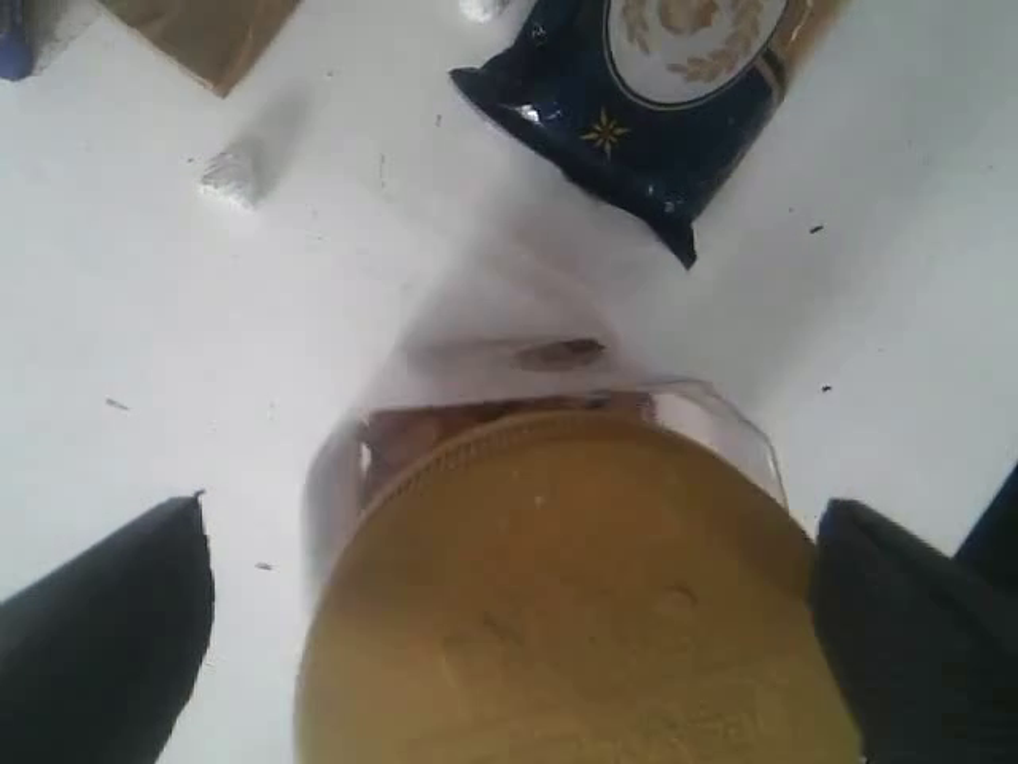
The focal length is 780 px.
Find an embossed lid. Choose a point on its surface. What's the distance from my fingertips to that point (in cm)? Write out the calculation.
Where the fingertips would meet: at (518, 555), depth ≈ 12.0 cm
Embossed lid: at (570, 588), depth ≈ 11.8 cm
Ahead = object depth - fingertip depth = 11.8 - 12.0 = -0.2 cm
Right of the fingertips ≈ 0.8 cm
Down from the fingertips ≈ 0.4 cm
Distance = √(ahead² + right² + down²) = √((-0.2)² + 0.8² + 0.4²) = 0.9 cm
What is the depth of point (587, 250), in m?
0.279
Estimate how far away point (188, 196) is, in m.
0.272
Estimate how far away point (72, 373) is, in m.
0.274
